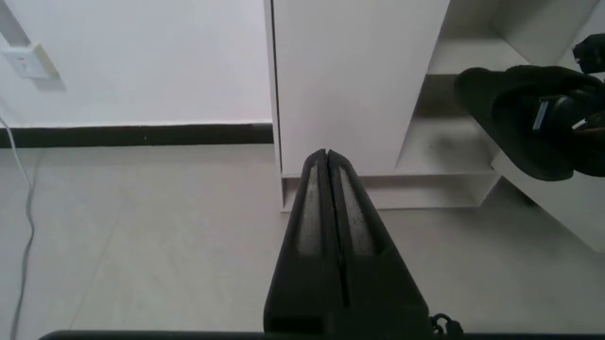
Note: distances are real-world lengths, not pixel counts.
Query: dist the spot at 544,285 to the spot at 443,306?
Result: 214 millimeters
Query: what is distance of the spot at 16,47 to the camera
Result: 593 millimeters
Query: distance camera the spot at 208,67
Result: 658 millimeters
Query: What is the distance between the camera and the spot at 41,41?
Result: 599 millimeters
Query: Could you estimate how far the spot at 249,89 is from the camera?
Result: 699 millimeters
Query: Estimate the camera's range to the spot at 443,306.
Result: 559 millimeters
